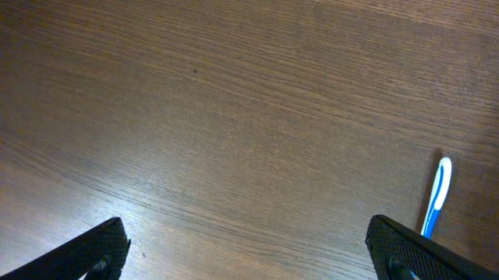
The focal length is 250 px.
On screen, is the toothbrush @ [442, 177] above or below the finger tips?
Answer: above
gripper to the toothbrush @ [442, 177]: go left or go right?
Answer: right
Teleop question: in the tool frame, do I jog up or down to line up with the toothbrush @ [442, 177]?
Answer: down
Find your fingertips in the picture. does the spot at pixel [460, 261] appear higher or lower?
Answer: lower
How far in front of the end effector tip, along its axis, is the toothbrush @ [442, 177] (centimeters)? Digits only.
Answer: 12.4
